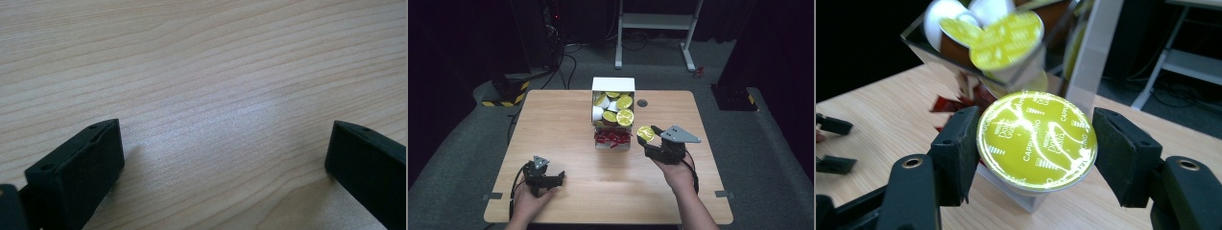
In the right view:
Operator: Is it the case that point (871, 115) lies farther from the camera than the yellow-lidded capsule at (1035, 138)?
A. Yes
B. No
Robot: A.
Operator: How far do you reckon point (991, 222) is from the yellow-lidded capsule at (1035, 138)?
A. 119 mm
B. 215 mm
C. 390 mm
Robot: B.
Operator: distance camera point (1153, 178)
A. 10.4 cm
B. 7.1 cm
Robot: B.
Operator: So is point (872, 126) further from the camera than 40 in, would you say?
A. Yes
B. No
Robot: B.
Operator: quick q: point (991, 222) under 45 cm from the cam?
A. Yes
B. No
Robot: A.
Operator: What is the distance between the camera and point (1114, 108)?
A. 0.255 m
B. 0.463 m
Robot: B.
